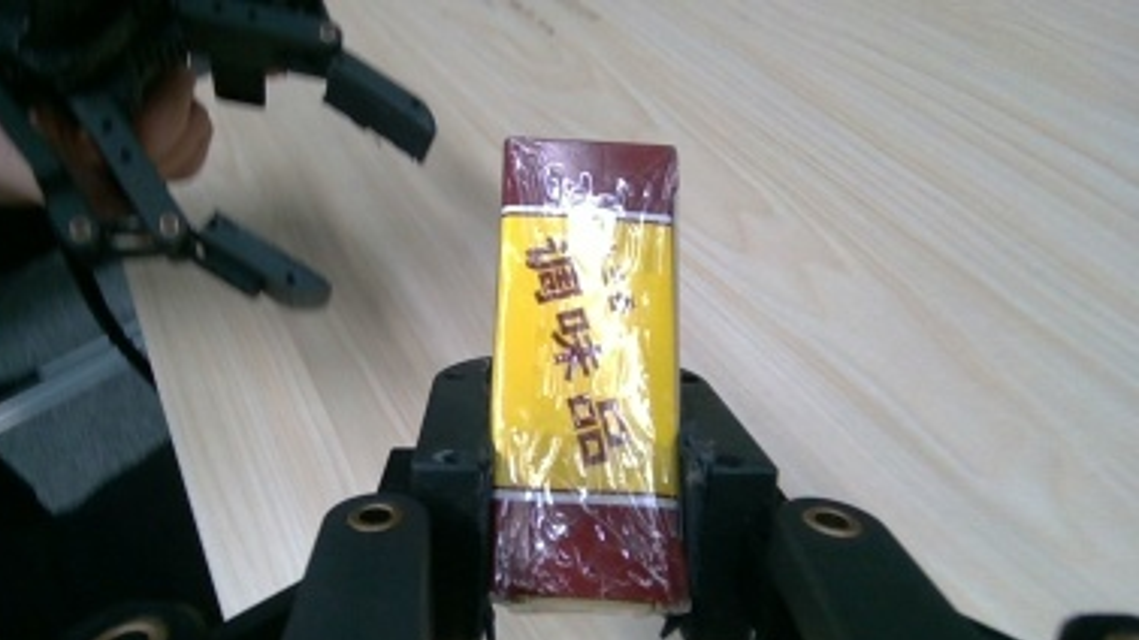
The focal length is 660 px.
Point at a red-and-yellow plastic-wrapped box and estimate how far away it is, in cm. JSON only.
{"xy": [584, 393], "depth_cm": 8.5}
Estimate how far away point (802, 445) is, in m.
0.216
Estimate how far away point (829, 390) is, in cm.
22.5
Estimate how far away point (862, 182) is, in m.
0.271
